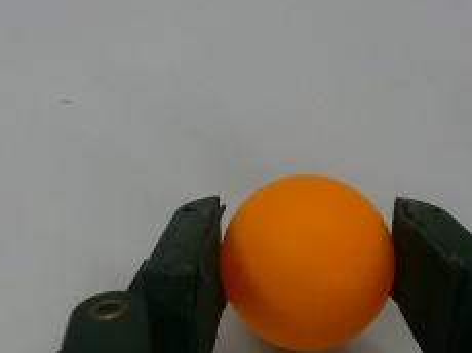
* **depth reading for the smooth orange ball:** 8.0cm.
* **the smooth orange ball real width:** 3.4cm.
